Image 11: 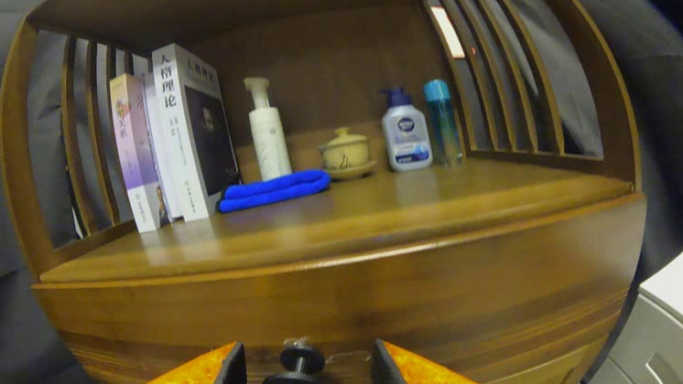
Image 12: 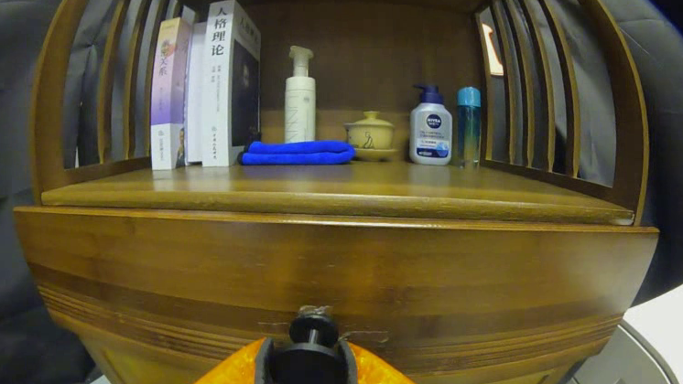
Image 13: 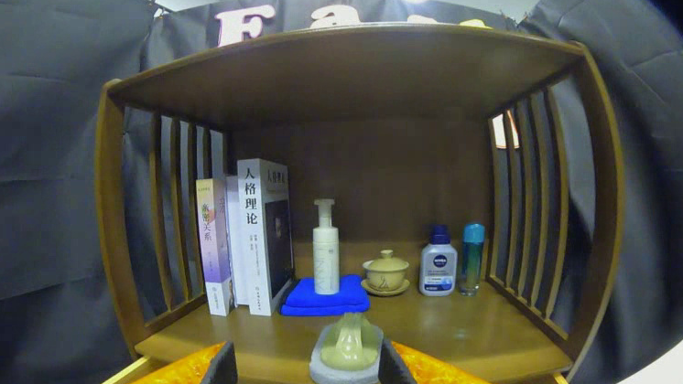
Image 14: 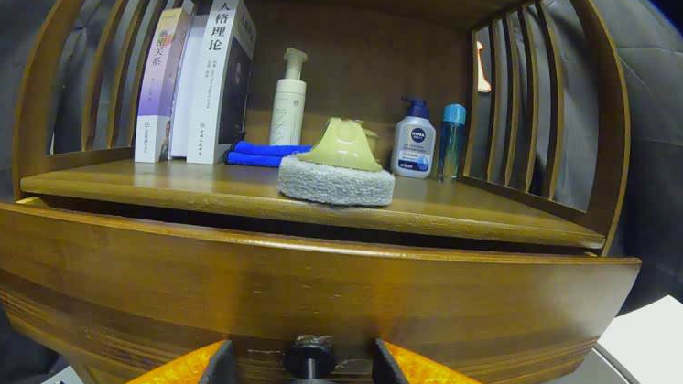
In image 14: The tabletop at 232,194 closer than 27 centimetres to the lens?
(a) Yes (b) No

(a) Yes

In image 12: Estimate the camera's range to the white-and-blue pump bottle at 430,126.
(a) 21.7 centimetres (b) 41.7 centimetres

(b) 41.7 centimetres

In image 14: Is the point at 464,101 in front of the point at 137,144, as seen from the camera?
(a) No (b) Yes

(a) No

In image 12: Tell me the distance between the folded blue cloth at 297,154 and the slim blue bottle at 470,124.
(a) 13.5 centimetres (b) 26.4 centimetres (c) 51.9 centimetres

(b) 26.4 centimetres

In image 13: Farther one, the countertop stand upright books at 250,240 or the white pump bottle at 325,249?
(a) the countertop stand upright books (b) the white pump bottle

(b) the white pump bottle

